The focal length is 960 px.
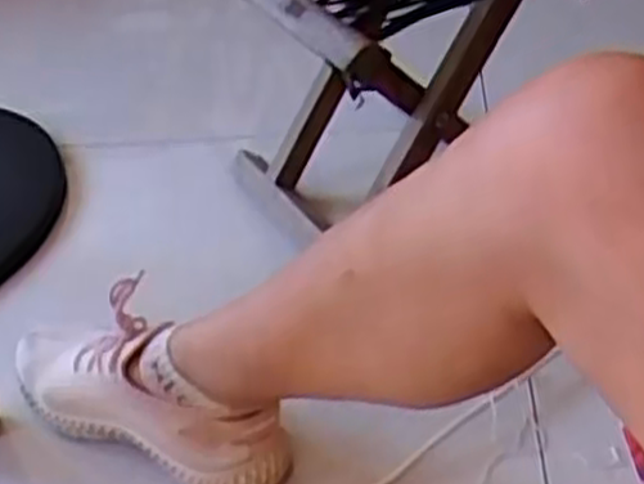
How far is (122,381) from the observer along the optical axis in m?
0.69

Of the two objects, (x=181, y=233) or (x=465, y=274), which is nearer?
(x=465, y=274)

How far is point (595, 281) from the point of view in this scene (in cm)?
38.3

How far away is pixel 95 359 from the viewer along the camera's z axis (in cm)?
70.6

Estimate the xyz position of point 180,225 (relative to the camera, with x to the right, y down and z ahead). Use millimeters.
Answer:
(-140, -16, 960)

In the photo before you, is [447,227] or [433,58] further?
[433,58]

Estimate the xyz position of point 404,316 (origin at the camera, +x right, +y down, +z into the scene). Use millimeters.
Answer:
(41, 36, 474)

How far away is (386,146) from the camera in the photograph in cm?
104.1

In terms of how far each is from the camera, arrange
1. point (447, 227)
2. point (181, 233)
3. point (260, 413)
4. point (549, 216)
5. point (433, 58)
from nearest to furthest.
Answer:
point (549, 216), point (447, 227), point (260, 413), point (433, 58), point (181, 233)

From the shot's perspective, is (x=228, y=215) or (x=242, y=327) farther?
(x=228, y=215)

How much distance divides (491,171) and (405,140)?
433mm

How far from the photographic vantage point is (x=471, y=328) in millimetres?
453

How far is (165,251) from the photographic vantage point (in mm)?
955

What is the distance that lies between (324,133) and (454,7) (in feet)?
0.94

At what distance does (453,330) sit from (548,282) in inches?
2.97

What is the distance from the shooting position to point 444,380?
496mm

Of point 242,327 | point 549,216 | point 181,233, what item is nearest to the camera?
point 549,216

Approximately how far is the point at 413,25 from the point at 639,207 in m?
0.36

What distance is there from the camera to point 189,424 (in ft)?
2.18

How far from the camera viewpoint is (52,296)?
90.4 centimetres

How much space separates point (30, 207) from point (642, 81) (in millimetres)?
841

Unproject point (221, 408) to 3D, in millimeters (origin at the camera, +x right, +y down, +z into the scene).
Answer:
(-67, 112, 656)

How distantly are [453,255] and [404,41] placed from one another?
30.7cm
